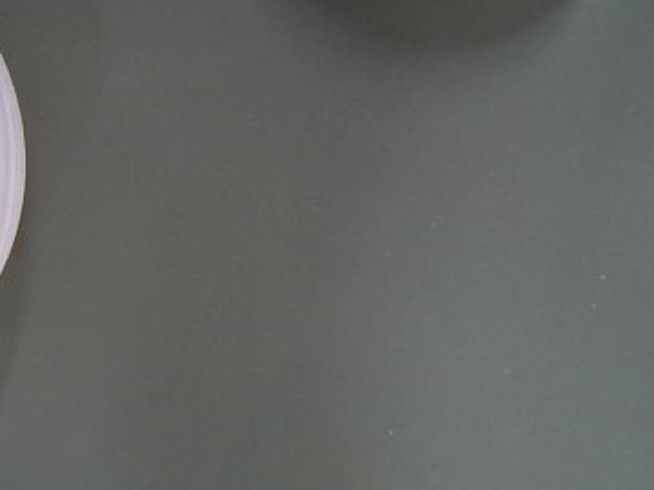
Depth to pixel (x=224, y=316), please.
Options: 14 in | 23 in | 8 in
14 in

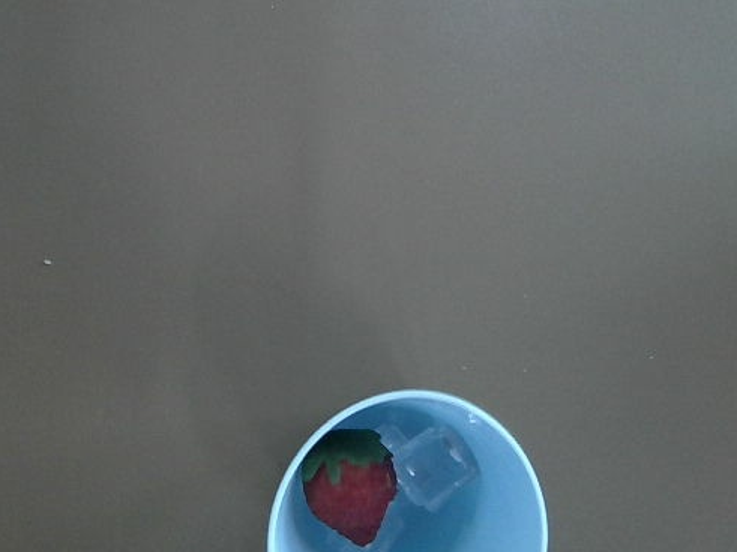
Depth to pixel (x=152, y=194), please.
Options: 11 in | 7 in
11 in

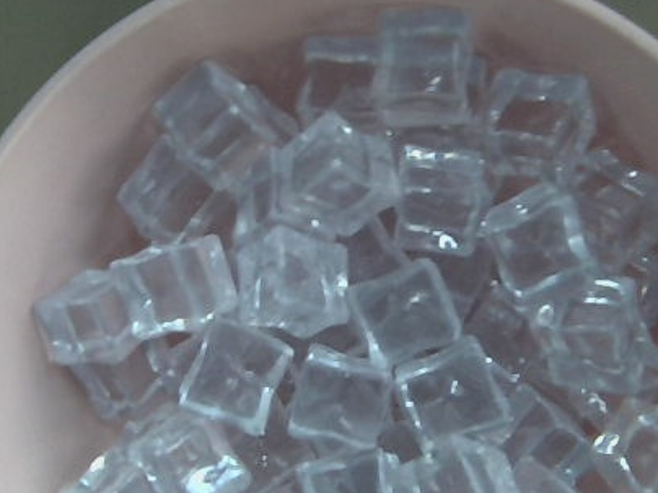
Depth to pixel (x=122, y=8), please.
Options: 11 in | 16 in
11 in

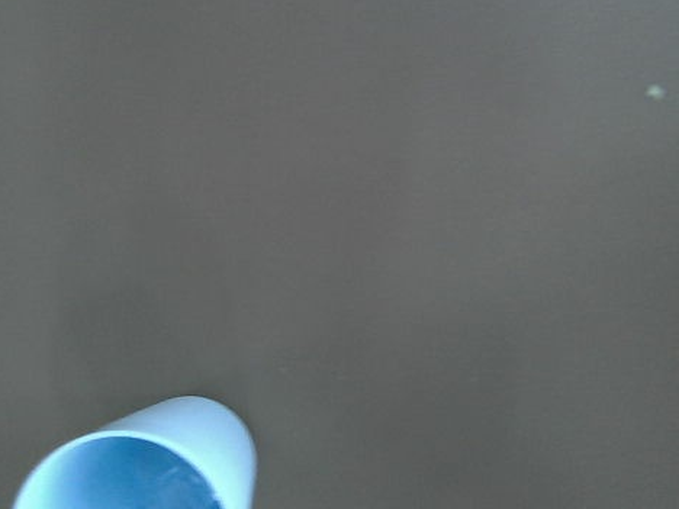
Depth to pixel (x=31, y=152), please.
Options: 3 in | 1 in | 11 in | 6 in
11 in

